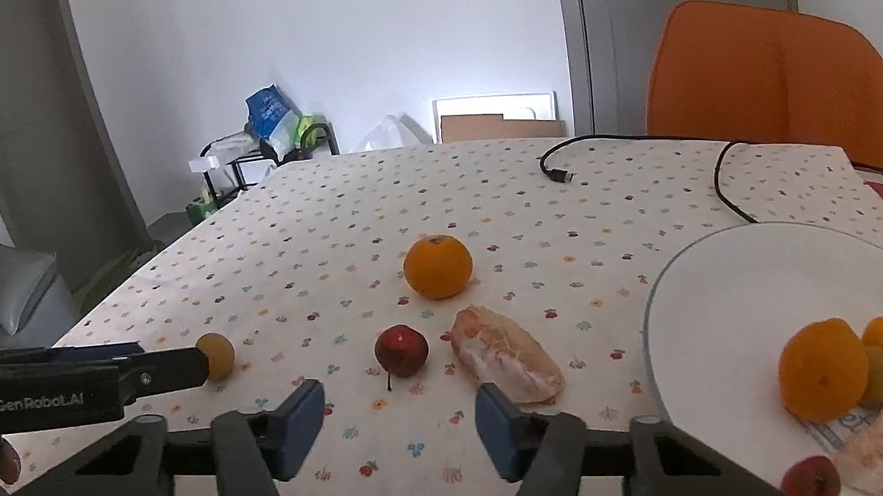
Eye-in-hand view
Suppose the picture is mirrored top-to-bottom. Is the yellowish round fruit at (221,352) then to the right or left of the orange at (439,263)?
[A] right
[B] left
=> [B] left
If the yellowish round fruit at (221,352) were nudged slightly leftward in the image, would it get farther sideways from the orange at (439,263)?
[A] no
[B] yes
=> [B] yes
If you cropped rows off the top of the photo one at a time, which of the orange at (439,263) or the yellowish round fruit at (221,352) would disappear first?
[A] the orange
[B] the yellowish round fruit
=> [A] the orange
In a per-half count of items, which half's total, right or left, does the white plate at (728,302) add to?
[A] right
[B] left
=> [A] right
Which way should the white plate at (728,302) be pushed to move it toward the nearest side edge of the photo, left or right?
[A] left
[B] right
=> [B] right
